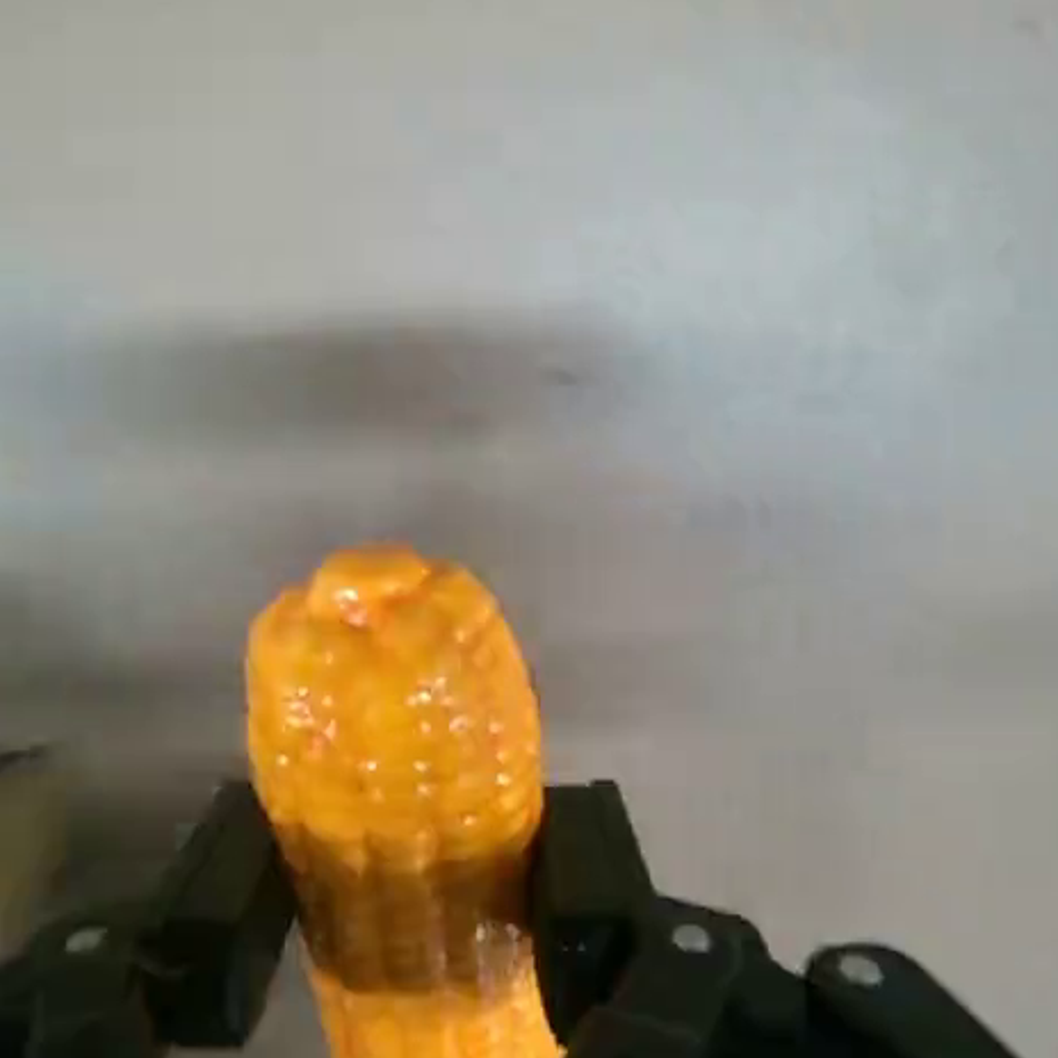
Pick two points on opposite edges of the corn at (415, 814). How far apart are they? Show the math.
Actual size ≈ 3.8 cm
Endpoints: (270, 824), (541, 807)
Apparent size = √((541 - 270)² + (824 - 807)²) = 272 px
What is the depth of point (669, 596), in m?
0.247
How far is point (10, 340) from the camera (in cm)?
24.4
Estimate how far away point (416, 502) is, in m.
0.246
